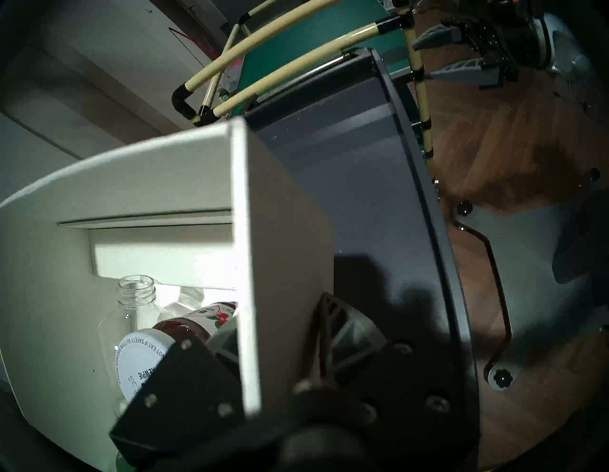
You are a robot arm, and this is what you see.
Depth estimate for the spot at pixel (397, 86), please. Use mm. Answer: 521 mm
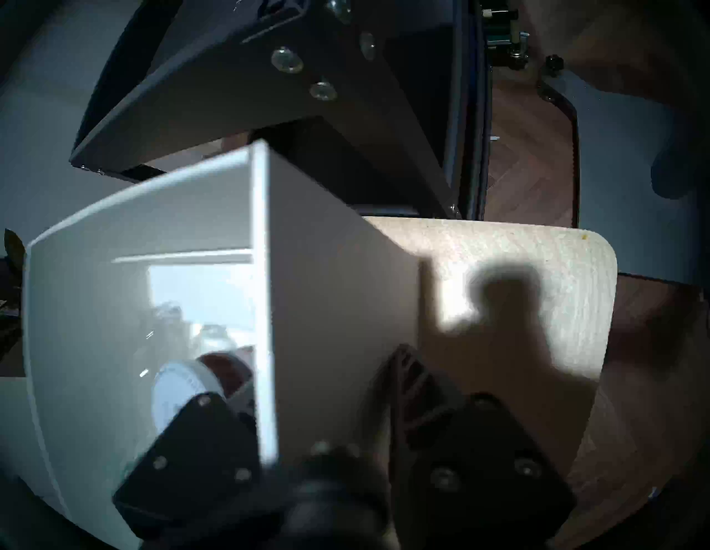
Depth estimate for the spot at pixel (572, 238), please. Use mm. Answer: 130 mm
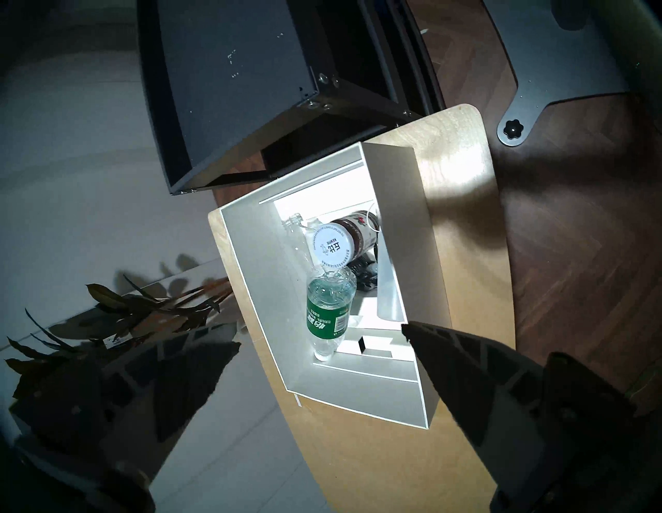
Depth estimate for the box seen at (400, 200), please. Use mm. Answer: 240 mm
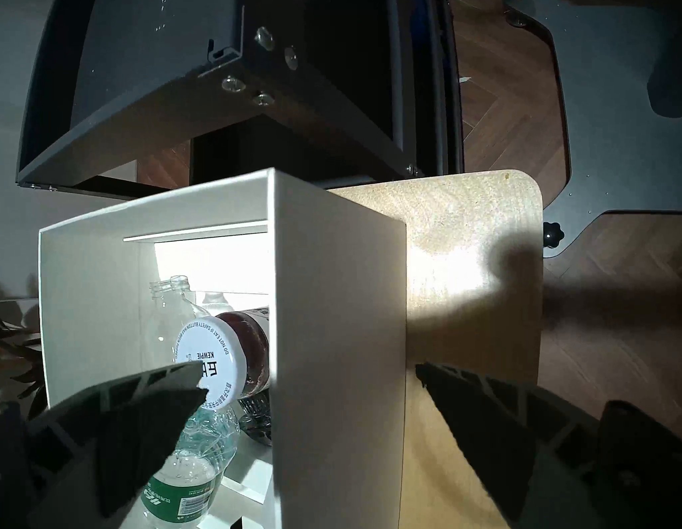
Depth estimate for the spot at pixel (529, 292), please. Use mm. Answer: 190 mm
